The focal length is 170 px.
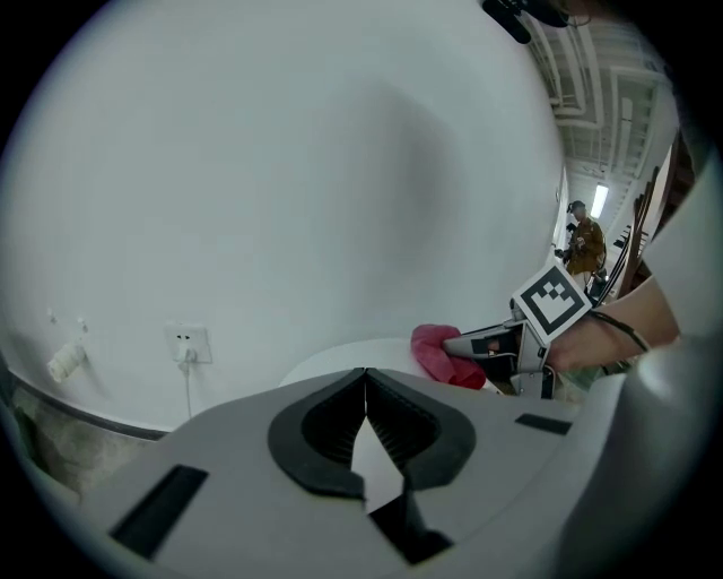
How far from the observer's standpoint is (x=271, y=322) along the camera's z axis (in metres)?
0.288

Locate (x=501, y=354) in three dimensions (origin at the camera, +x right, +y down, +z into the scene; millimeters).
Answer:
(168, 80, 166)

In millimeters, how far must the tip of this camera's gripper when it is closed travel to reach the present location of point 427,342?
158

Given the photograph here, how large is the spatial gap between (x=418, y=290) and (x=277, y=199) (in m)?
0.359

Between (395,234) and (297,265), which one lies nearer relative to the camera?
(297,265)

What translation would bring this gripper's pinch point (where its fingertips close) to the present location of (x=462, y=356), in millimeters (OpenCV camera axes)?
(131, 41, 99)

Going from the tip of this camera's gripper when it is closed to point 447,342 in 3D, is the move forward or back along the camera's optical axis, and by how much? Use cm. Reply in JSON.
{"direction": "forward", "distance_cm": 11.7}

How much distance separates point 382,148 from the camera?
0.841 feet

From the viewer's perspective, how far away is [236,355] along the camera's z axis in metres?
0.275

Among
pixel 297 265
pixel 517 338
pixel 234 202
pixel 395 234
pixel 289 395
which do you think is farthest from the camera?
pixel 395 234

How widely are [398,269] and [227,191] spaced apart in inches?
13.56

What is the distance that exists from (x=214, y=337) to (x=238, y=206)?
0.230 meters

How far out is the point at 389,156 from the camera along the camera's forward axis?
26.7 centimetres

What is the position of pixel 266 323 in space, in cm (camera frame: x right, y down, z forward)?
(-17.7, 6.4, 28.4)

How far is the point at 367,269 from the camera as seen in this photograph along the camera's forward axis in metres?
0.340

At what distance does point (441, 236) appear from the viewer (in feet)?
1.306

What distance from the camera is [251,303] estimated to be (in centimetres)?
25.9

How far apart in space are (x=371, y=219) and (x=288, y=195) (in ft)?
0.488

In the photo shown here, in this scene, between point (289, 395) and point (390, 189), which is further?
point (390, 189)

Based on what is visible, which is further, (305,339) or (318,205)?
(305,339)

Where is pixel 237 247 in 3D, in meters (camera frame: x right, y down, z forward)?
(-0.189, -0.063, 0.220)

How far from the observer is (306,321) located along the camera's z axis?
1.052 feet

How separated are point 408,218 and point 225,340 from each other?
17.04 inches

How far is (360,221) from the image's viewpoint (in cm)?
29.5

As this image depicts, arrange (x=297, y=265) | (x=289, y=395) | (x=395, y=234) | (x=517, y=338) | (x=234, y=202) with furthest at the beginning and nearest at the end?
(x=395, y=234), (x=297, y=265), (x=234, y=202), (x=517, y=338), (x=289, y=395)

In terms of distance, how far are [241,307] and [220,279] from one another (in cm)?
5.7

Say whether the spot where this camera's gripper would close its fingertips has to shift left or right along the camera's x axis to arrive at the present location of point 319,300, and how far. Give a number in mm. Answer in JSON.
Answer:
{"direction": "left", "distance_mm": 91}
